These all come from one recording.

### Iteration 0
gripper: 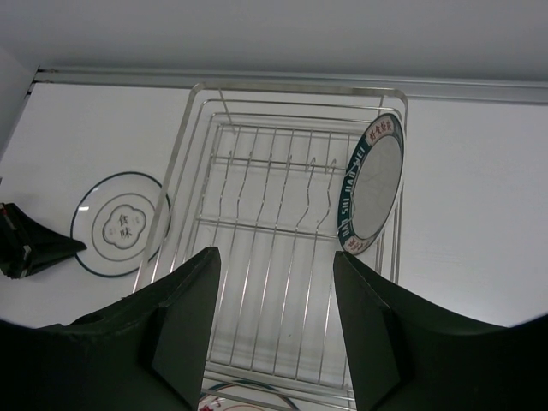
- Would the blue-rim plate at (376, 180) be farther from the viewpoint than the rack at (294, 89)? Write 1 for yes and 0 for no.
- 0
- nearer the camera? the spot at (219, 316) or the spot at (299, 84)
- The spot at (219, 316)

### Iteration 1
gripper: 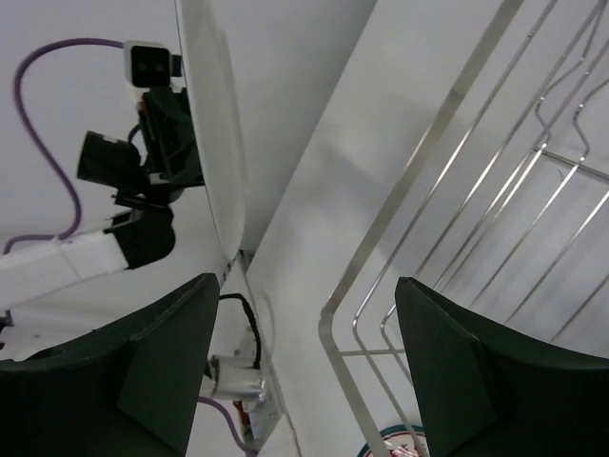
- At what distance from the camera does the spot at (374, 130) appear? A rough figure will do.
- Approximately 53 cm
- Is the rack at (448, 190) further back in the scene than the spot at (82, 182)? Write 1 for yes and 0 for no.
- 0
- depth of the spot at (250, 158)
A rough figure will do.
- Approximately 81 cm
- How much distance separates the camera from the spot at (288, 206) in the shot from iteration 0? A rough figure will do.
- Approximately 53 cm
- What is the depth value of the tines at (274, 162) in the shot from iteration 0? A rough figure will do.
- Approximately 56 cm
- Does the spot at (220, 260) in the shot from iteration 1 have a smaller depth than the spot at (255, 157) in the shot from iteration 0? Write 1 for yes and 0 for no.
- 0
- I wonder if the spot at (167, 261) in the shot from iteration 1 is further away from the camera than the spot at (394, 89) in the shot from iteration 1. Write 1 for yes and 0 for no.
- 1
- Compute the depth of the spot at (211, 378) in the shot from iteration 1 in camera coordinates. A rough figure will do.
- Approximately 55 cm
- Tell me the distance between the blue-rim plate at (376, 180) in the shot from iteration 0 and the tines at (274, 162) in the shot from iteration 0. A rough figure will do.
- Approximately 19 cm
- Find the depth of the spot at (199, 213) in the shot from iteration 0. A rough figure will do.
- Approximately 55 cm
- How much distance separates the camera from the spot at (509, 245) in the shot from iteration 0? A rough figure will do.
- Approximately 47 cm
